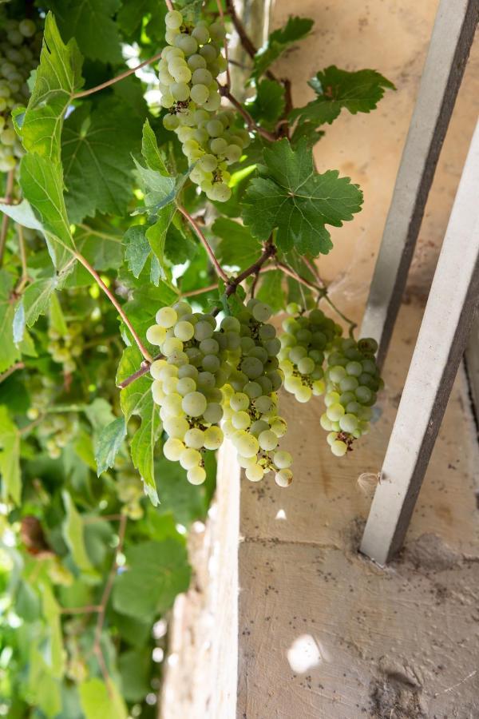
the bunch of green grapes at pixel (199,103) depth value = 79.0 centimeters.
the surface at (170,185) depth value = 75.0 centimeters.
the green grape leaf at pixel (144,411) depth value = 79.8 centimeters.
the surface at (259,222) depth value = 81.7 centimeters.
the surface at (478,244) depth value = 69.9 centimeters.
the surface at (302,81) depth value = 107.7 centimeters.
